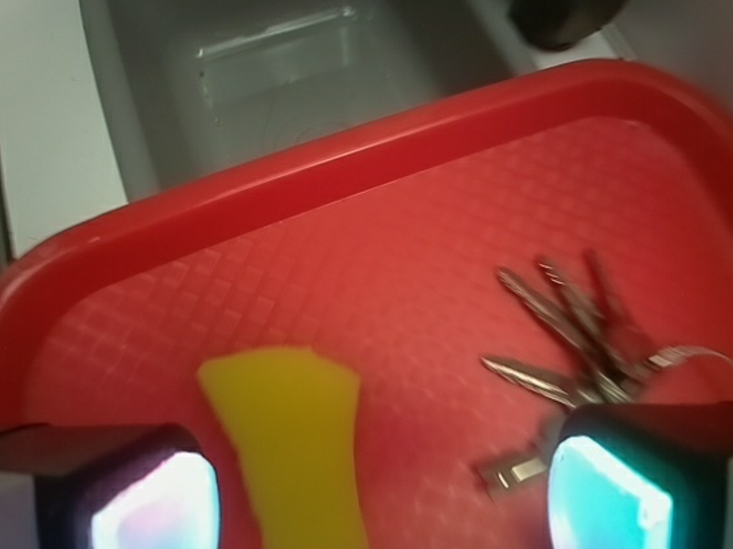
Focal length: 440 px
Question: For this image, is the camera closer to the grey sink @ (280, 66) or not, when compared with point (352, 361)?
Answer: nope

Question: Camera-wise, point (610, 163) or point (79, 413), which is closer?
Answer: point (79, 413)

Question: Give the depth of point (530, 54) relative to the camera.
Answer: about 9.1 inches

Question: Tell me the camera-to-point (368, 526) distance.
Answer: about 6.1 inches

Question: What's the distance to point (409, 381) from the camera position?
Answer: about 6.8 inches

